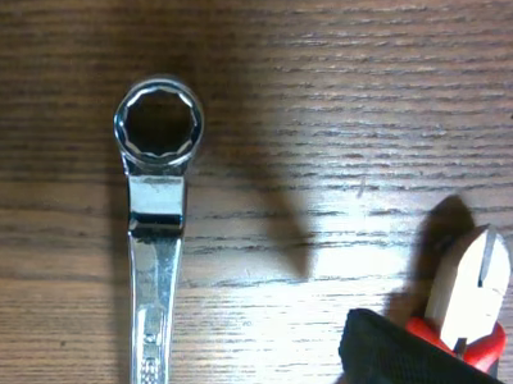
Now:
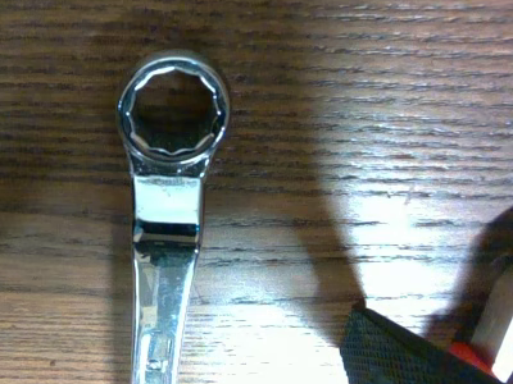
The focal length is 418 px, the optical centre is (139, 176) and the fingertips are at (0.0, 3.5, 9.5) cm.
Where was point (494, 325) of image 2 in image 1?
[440, 300]
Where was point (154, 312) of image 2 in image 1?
[148, 290]
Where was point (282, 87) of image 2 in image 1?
[249, 101]
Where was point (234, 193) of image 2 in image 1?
[213, 190]
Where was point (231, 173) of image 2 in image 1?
[210, 173]
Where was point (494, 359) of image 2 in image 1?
[441, 328]
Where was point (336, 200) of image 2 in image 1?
[300, 194]
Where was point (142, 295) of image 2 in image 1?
[138, 277]
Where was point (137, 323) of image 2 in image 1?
[134, 301]
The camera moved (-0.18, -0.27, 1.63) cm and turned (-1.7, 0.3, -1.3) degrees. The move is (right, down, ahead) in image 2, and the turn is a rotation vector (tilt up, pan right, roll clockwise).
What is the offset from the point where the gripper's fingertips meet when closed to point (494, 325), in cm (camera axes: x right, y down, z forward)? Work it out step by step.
Same point in image 1: (440, 300)
Lens distortion: small
Without the rotation = (440, 300) rotated by (1.7, -0.3, 1.3) degrees = (431, 293)
Shift in x = 431 − 494 = -63 px
Pixels from centre = 431 − 139 = 292 px
Depth = (focal length × move right − pixels from centre × move ahead) ÷ shift = (418 × (-0.18) − 292 × 1.63) ÷ (-63) = (-75.24 − 475.96) ÷ (-63) = -551.2 ÷ (-63) = 8.7 cm
Right of the camera = (x − centre x) × depth ÷ focal length = (494 − 139) × 8.7 ÷ 418 = 7.4 cm
Down from the camera = (y − centre y) × depth ÷ focal length = (325 − 176) × 8.7 ÷ 418 = 3.1 cm
From the fingertips = (right, down, depth) − fingertips = (7.4, 3.1, 8.7) − (0.0, 3.5, 9.5) = (7.4, -0.4, -0.8) cm
If I closed now, would that point be between the fingertips? no
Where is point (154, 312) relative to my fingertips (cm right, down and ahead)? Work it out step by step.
Same point in image 1: (148, 290)
Lens distortion: small
Without the rotation = (148, 290) rotated by (1.7, -0.3, 1.3) degrees = (143, 277)
Shift in y = 277 − 312 = -35 px
Pixels from centre = 277 − 176 = 101 px
Depth = (focal length × move down − pixels from centre × move ahead) ÷ shift = (418 × (-0.27) − 101 × 1.63) ÷ (-35) = (-112.86 − 164.63) ÷ (-35) = -277.49 ÷ (-35) = 7.9 cm
Right of the camera = (x − centre x) × depth ÷ focal length = (154 − 139) × 7.9 ÷ 418 = 0.3 cm
Down from the camera = (y − centre y) × depth ÷ focal length = (312 − 176) × 7.9 ÷ 418 = 2.6 cm
From the fingertips = (right, down, depth) − fingertips = (0.3, 2.6, 7.9) − (0.0, 3.5, 9.5) = (0.3, -0.9, -1.6) cm
If I closed now, would that point be between the fingertips? maybe
